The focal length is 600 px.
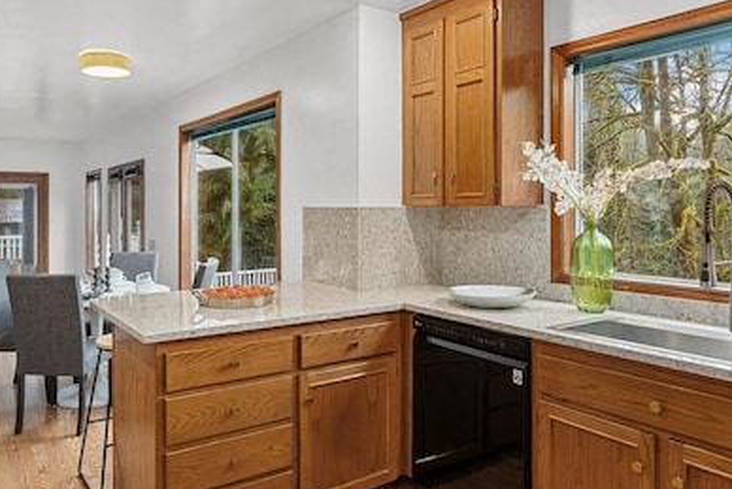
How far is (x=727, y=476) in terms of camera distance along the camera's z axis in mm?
1819

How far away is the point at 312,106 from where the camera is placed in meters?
3.49

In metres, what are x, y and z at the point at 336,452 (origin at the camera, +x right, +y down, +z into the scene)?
(-0.14, 0.89, 2.63)

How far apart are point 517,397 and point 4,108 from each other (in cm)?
582

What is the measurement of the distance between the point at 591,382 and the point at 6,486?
2692 mm

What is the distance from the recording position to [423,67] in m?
3.15

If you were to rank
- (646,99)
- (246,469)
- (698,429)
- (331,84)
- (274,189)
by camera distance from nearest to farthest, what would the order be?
(698,429) → (246,469) → (646,99) → (331,84) → (274,189)

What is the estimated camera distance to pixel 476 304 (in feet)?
8.86

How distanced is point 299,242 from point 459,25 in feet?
5.07

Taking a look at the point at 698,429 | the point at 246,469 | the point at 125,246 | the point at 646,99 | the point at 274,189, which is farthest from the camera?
the point at 125,246

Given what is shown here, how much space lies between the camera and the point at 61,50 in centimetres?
372

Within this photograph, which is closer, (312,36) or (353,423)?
(353,423)

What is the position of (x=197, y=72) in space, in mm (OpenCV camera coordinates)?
(-1293, -1310, 4426)

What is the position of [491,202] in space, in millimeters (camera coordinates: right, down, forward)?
(572, -198, 2869)

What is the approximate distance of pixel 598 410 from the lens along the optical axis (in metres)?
2.11

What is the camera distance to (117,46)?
369 centimetres

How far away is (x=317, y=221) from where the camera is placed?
3.47 metres

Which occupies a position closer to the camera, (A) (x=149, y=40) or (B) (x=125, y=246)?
(A) (x=149, y=40)

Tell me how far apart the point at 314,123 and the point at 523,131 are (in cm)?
120

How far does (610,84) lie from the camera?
2.89 meters

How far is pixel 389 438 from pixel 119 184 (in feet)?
17.8

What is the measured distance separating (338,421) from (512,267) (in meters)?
1.20

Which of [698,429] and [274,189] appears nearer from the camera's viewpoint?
[698,429]
